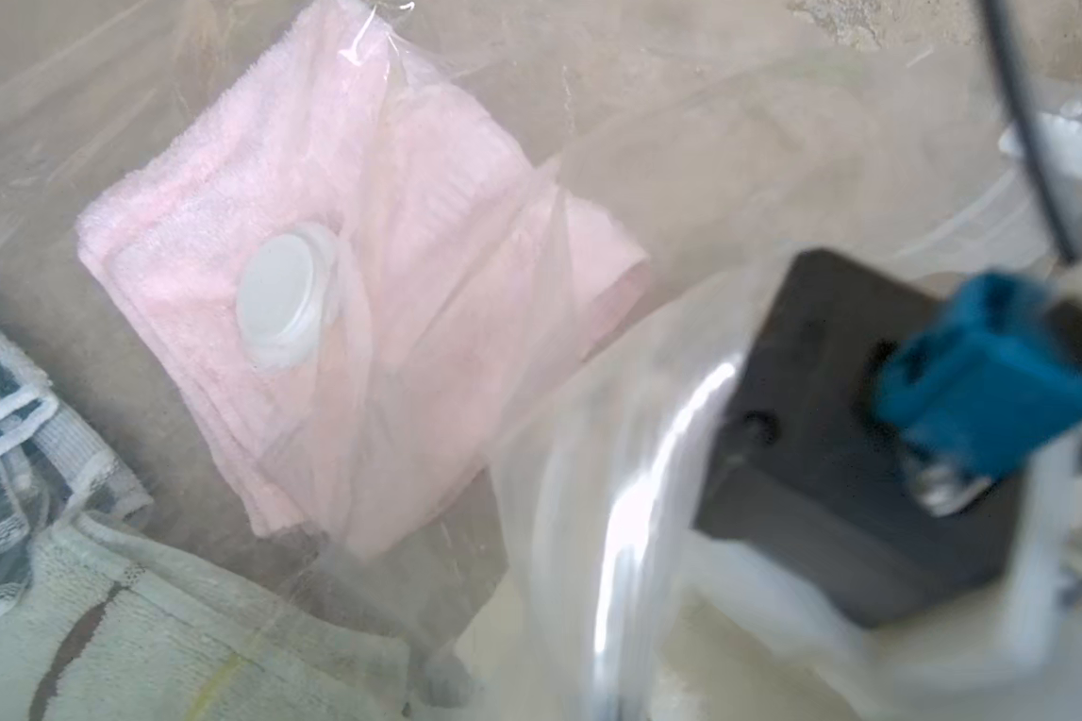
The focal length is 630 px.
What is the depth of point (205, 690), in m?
0.206
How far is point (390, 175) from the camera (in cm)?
25.7
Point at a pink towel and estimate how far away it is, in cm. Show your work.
Pixel: (405, 146)
Endpoints: (196, 421), (509, 135)
Span in pixels = √((509 − 196)² + (421 − 135)²) = 424 px
Real span ≈ 16.0 cm
Depth = focal length × real span ÷ span in pixels = 630 × 16.0 ÷ 424 = 23.8 cm
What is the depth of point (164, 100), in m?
0.319
